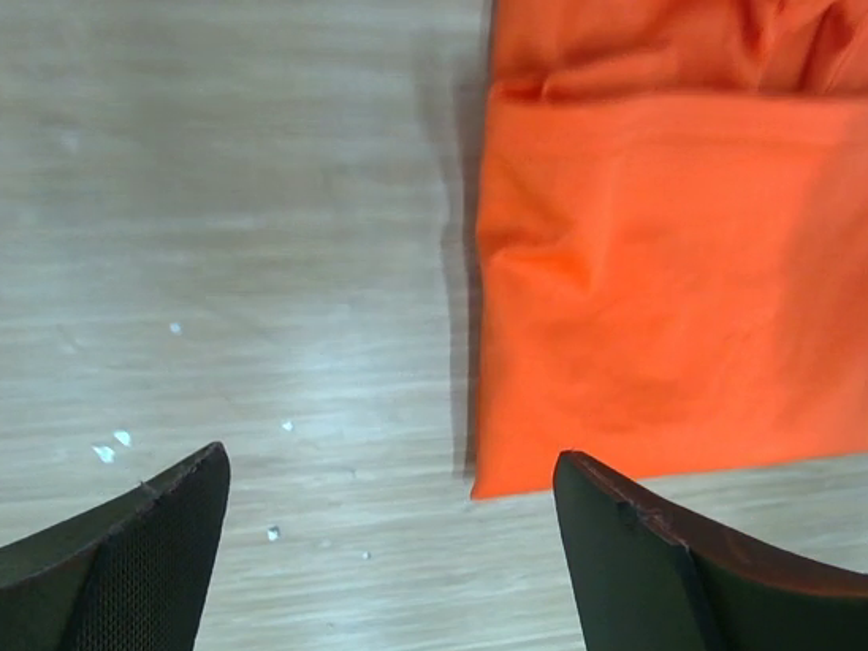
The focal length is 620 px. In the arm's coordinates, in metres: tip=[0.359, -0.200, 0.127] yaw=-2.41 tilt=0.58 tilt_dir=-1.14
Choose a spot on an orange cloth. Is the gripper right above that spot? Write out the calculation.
Orange cloth: at (699, 189)
Going straight down, the gripper lands at: (345, 341)
Error right in the image ≈ 0.134 m
Error up in the image ≈ 0.061 m
Image right, in the arm's axes = (cos(yaw), sin(yaw)) = (cos(-2.41), sin(-2.41)) = (-0.744, -0.668)
Image up, in the arm's axes = (-sin(yaw), cos(yaw)) = (0.668, -0.744)
Move = error right × image right + error up × image up = 0.134 × (-0.744, -0.668) + 0.061 × (0.668, -0.744) = (-0.059, -0.135) m
Target = tip + move = (0.359, -0.200) + (-0.059, -0.135) = (0.300, -0.335) m
Distance to move = √((-0.059)² + (-0.135)²) = 0.147 m
Lined up (within 0.02 m)? 0.147 ≥ 0.02, so no
